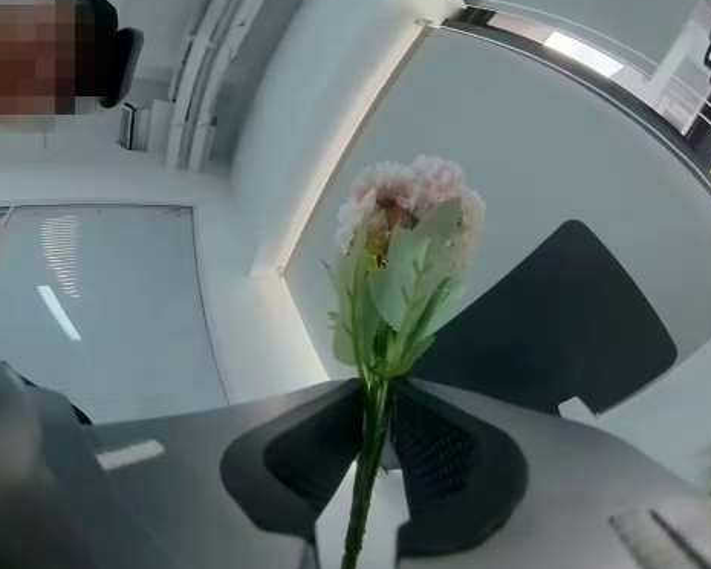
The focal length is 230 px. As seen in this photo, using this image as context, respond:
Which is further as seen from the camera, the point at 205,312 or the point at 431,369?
the point at 205,312

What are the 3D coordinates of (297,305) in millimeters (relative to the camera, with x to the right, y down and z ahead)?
(-285, 102, 1130)

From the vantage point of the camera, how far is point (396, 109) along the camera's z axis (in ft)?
1.901

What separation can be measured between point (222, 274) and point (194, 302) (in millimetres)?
194

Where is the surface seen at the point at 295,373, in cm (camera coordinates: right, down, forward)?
(-25.9, 38.3, 96.4)

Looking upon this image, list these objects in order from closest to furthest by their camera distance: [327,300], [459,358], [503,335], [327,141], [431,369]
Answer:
[503,335]
[459,358]
[431,369]
[327,141]
[327,300]

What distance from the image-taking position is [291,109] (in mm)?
799

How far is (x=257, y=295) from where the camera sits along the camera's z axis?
1.110 metres

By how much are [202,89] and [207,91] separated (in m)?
0.107

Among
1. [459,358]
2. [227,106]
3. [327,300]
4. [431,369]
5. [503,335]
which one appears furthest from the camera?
[227,106]

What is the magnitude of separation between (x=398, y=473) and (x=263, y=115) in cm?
160.7

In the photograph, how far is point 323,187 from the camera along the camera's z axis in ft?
2.929

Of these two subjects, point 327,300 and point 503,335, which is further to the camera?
point 327,300

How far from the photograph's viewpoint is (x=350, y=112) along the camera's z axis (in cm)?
68.8

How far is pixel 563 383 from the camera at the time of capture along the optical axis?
0.740 ft

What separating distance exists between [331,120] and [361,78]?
0.174 m

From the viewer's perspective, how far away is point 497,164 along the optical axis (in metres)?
0.402

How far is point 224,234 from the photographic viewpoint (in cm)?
123.4

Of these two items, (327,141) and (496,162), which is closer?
(496,162)

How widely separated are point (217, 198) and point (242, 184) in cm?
24.1

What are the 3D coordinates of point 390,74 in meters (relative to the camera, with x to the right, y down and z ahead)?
(0.096, -0.687, 0.578)

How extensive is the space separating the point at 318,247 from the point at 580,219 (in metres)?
0.855

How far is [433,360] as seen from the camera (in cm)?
38.6
